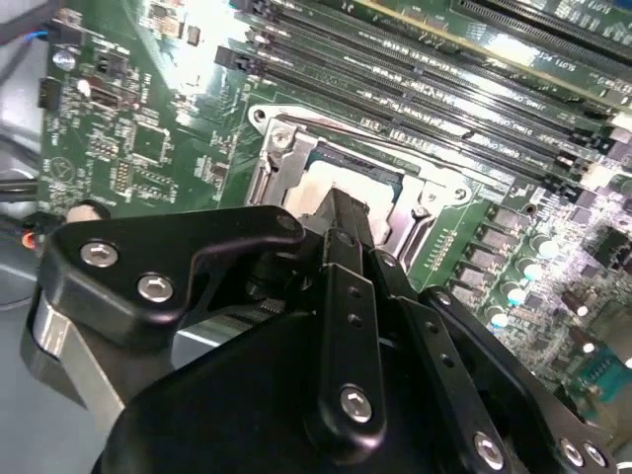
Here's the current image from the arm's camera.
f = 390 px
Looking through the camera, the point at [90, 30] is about 163 millimetres away.
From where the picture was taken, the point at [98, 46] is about 166 millimetres away.
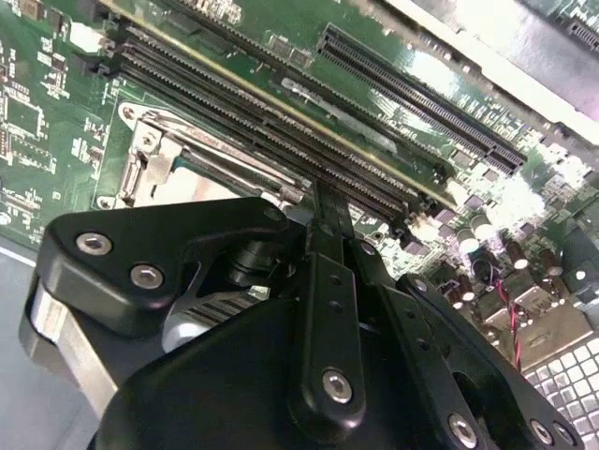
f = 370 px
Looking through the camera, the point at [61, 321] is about 72 millimetres away.
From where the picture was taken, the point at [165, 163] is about 165 millimetres away.
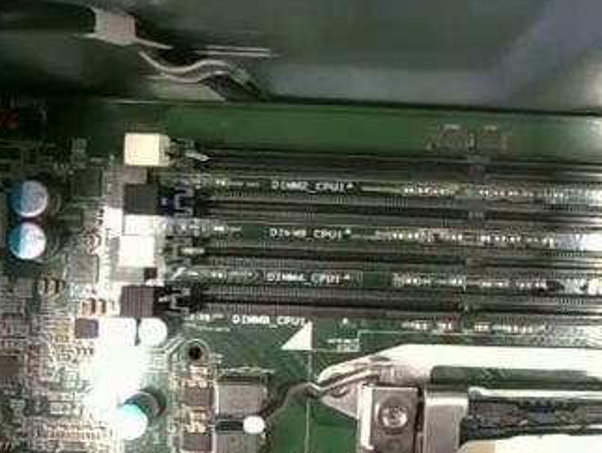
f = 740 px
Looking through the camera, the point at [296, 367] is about 168 millimetres away.
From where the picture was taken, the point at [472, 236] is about 165 millimetres away.
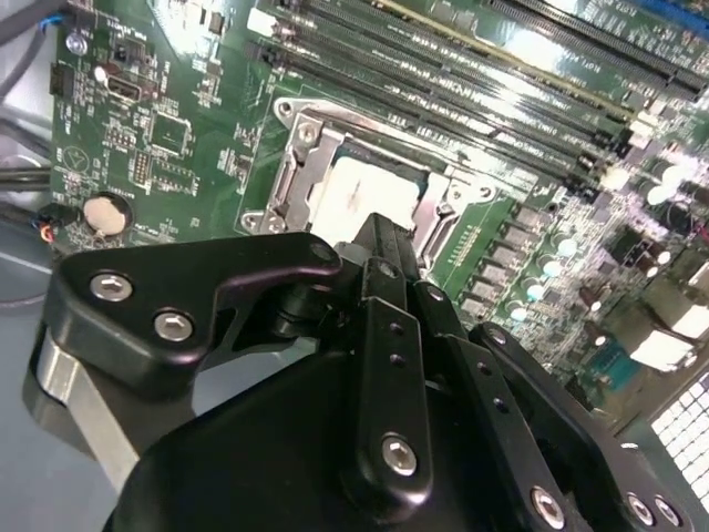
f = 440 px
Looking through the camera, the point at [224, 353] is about 98 millimetres away.
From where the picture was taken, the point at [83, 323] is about 67 millimetres away.
